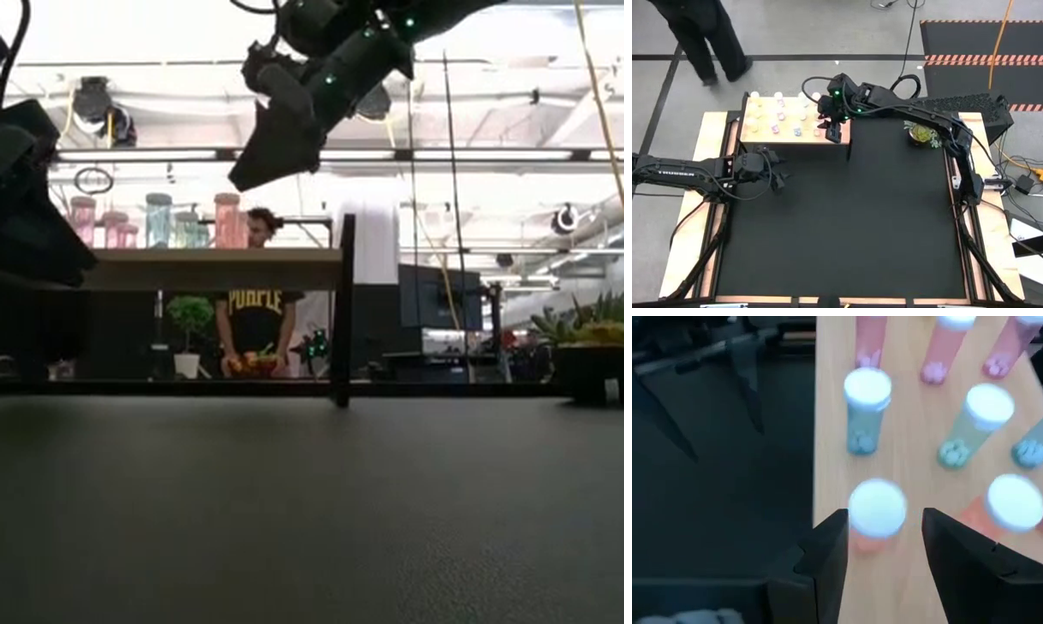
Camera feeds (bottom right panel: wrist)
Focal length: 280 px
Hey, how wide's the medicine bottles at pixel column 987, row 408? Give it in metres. Approx. 0.02 metres
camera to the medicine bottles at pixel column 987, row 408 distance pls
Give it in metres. Approx. 0.16 metres
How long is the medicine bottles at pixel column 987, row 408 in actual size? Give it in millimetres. Approx. 64 millimetres
